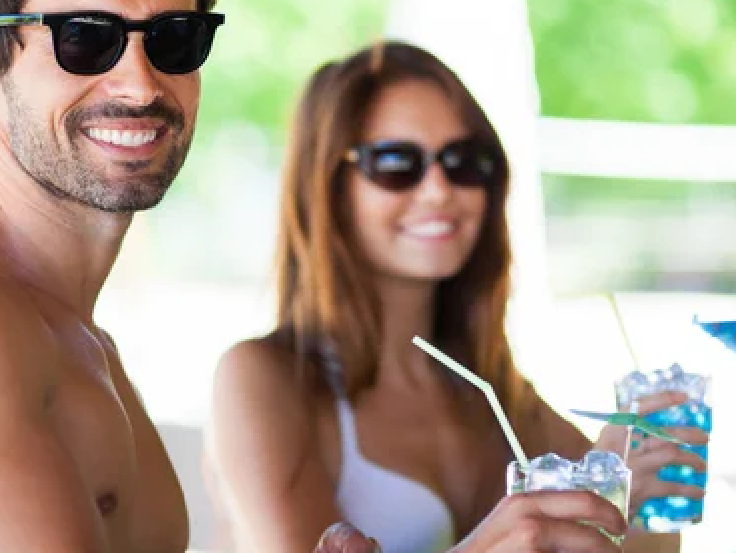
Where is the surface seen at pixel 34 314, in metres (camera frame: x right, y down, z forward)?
(-0.33, 0.04, 1.80)

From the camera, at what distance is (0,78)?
2074 millimetres

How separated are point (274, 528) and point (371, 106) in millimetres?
765

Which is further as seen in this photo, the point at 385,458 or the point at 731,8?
the point at 731,8

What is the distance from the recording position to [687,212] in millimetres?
18399

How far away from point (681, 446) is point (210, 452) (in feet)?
2.89

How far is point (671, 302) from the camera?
16012 mm

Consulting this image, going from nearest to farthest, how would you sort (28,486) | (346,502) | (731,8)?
1. (28,486)
2. (346,502)
3. (731,8)

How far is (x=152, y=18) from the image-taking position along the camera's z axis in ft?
6.66

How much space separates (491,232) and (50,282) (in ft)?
4.14

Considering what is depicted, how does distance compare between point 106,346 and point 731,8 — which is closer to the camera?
point 106,346

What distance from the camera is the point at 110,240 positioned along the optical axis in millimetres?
2138

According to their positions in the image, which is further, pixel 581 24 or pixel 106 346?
pixel 581 24

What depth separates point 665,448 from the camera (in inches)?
95.8

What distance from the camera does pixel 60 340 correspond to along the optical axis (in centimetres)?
192

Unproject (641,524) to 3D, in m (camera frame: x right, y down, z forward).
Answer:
(0.37, 0.34, 2.46)

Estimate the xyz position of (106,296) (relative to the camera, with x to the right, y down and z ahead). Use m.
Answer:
(-1.99, 0.15, 13.74)

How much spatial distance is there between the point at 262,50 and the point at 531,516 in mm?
16221

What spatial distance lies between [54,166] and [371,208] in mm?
1092

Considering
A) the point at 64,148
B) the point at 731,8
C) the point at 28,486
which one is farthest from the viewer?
the point at 731,8

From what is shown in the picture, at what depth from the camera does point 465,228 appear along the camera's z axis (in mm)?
3093

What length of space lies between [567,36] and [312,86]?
50.8 feet

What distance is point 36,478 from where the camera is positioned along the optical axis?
5.29 ft
